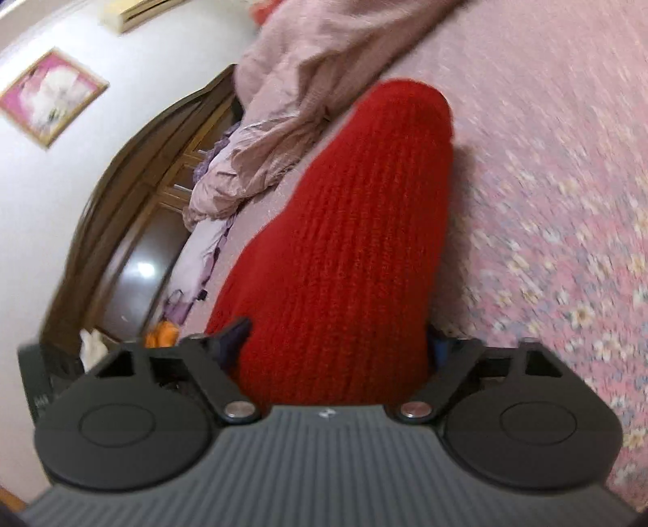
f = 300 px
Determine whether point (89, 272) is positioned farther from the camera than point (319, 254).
Yes
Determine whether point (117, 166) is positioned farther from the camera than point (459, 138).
Yes
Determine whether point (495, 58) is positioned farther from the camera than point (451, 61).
No
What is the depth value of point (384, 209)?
5.1 inches
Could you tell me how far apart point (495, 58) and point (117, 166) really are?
62.9 inches
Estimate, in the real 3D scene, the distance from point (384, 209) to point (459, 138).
5.5 inches
